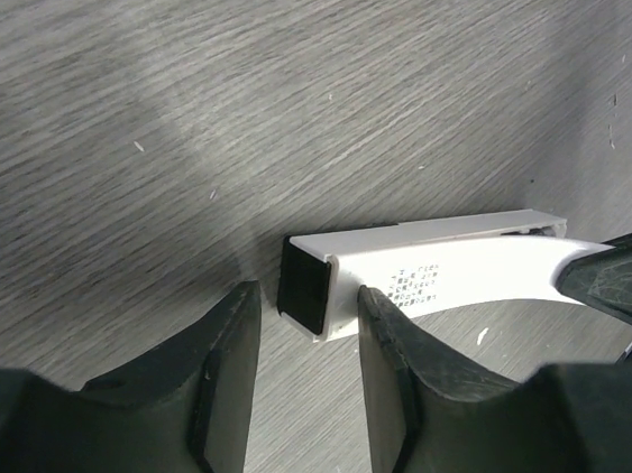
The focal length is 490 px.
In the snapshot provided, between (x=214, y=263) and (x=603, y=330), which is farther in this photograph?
(x=603, y=330)

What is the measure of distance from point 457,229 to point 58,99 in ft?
0.461

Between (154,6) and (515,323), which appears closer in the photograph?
(154,6)

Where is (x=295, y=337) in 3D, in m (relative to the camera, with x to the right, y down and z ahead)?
(-0.007, 0.037, 0.176)

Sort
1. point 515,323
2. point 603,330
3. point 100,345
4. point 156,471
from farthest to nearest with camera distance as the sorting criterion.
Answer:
point 603,330
point 515,323
point 100,345
point 156,471

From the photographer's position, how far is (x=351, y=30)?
0.488ft

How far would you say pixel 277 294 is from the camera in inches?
6.43

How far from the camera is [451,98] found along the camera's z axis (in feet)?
0.613

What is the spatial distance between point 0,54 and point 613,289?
0.223m

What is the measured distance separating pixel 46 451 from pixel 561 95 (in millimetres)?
259

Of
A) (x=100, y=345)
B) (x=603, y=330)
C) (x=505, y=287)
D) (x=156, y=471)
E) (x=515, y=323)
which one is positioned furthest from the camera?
(x=603, y=330)

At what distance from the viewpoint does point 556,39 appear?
21.8 centimetres

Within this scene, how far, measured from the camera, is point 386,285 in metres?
0.160

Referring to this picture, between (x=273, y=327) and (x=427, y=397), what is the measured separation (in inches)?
4.37

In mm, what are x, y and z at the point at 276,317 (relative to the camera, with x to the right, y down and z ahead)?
(-14, 28, 167)

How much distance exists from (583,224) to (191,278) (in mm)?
257

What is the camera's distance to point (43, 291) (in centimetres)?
11.7

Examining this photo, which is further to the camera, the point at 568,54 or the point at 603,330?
the point at 603,330

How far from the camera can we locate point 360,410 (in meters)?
0.215

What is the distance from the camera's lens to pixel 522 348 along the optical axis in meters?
0.301

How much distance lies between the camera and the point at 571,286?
0.674 feet

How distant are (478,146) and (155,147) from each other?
0.459ft

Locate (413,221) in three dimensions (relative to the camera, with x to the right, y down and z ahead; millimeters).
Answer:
(39, -6, 196)
